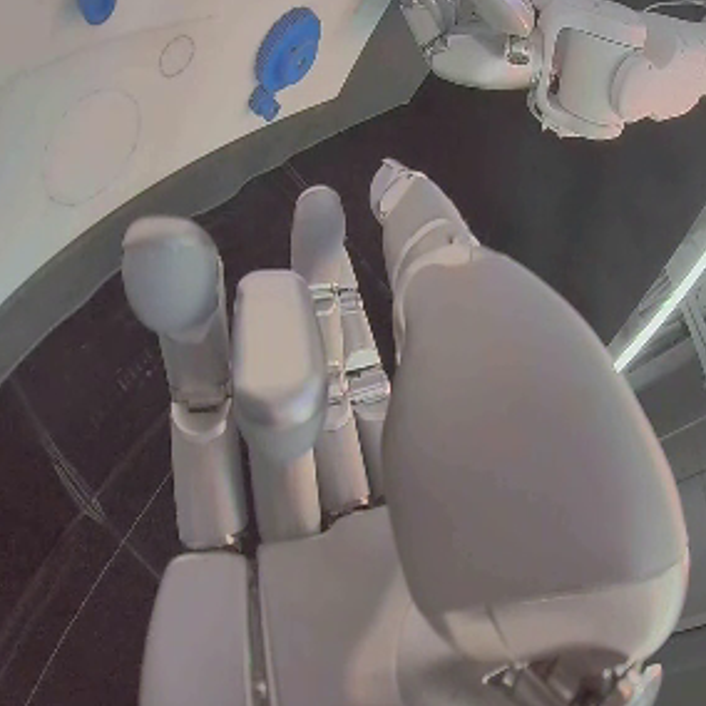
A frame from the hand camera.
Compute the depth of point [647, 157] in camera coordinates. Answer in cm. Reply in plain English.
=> Looks like 82.2 cm.
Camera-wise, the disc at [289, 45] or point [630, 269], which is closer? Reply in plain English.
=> The disc at [289, 45] is the nearer one.
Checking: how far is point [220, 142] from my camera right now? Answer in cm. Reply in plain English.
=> Depth: 26.1 cm.
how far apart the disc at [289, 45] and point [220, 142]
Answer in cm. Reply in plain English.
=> Estimated: 9.3 cm.
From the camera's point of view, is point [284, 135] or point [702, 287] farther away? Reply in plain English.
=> Point [702, 287] lies farther out.
